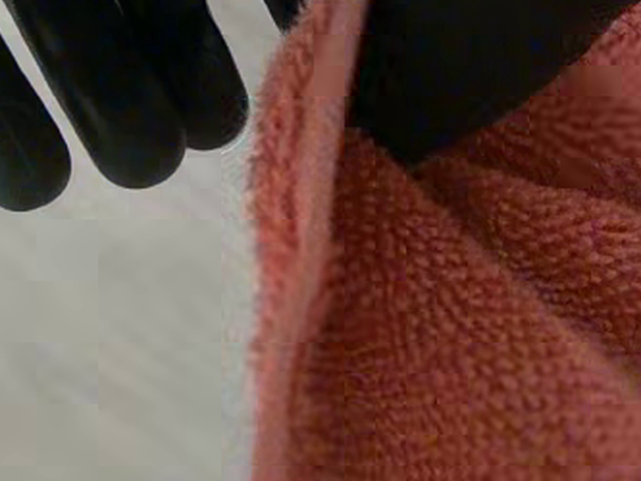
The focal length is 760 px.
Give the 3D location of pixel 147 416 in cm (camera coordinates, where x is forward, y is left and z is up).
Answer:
(54.4, 12.6, -12.8)

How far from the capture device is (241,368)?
0.571 m

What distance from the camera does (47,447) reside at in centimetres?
52.0

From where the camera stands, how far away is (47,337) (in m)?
0.522

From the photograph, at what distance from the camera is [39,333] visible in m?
0.520

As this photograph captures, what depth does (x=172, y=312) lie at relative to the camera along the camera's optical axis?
0.554 m

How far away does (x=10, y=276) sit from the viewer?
1.688 feet

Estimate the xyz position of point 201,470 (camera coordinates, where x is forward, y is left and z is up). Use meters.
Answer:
(0.557, 0.088, -0.168)

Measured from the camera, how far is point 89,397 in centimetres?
53.1

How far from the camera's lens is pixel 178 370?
21.79 inches

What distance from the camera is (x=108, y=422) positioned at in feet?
1.755
